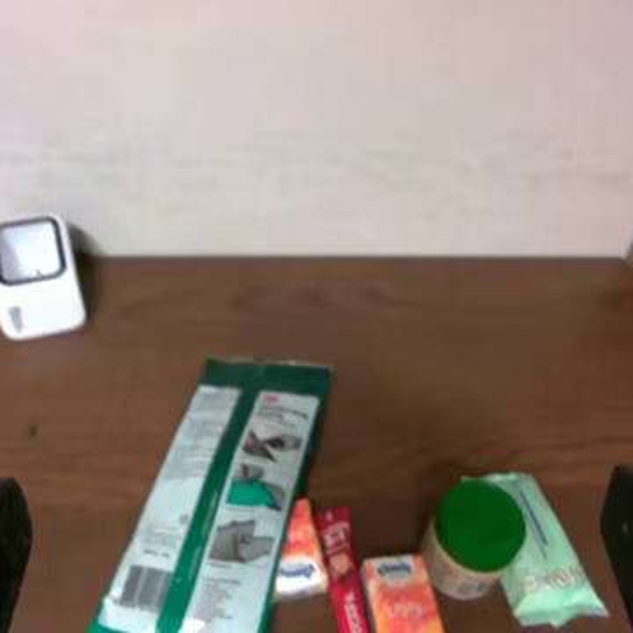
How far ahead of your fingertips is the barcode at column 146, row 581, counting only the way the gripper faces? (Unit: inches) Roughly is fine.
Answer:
about 10 in
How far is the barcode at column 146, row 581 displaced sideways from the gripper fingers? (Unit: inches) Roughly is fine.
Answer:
5 in to the left
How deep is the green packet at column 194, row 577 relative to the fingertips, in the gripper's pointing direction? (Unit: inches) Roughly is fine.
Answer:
about 10 in
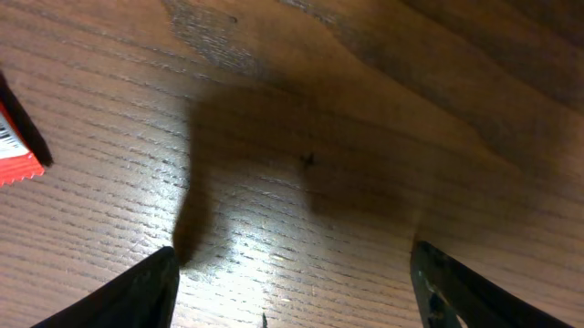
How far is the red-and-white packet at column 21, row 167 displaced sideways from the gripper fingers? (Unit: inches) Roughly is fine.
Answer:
3 in to the left
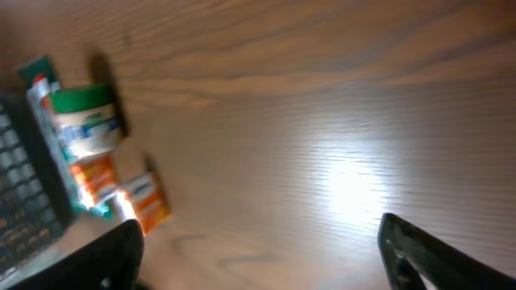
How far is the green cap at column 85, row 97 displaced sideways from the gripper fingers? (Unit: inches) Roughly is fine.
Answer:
8 in to the left
